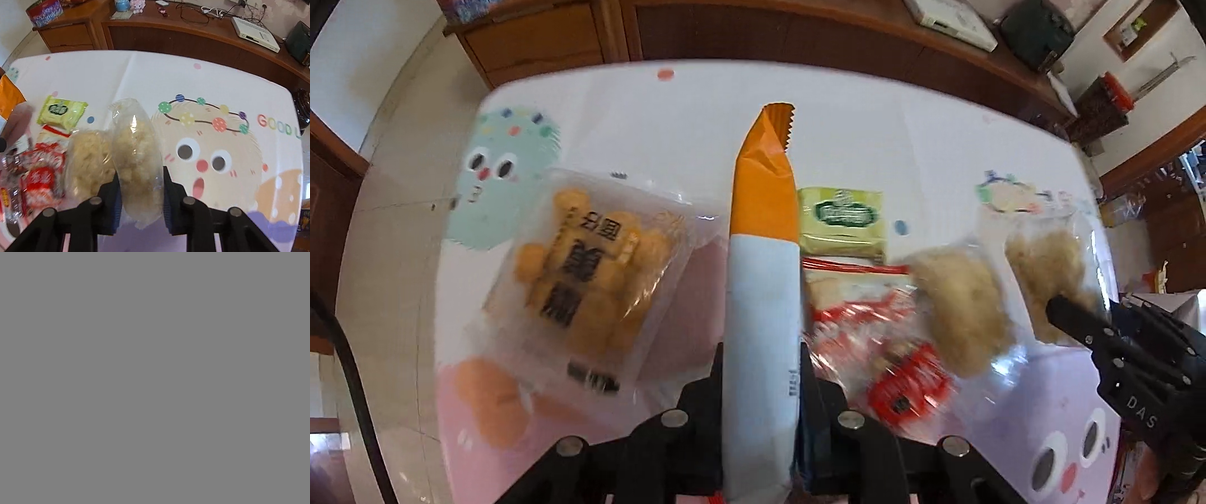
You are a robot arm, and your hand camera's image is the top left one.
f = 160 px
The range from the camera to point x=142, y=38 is 89.8 centimeters.
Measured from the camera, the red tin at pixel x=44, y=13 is 58.4 centimeters away.
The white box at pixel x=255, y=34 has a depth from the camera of 72.8 centimeters.
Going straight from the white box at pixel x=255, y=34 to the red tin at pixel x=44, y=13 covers 130.9 centimeters.
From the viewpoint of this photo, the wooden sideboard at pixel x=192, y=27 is 75.9 centimeters away.
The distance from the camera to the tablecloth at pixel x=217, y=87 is 22.0 centimeters.
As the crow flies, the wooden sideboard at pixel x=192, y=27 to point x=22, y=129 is 91.6 centimeters.
